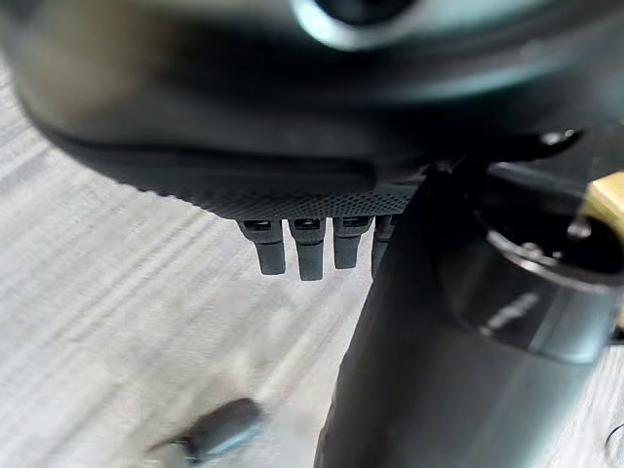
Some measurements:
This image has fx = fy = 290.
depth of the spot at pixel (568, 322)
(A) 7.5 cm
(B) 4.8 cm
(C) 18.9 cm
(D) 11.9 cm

B

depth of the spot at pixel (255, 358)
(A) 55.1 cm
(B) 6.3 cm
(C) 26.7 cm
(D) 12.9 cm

A

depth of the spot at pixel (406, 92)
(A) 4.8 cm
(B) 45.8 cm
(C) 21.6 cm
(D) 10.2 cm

A

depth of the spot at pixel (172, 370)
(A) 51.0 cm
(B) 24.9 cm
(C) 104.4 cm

A

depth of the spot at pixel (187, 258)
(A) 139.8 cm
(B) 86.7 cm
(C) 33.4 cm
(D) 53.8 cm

D

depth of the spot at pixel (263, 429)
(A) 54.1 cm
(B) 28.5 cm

A

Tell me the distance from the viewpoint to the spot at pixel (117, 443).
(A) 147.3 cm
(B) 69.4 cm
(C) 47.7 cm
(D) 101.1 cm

C

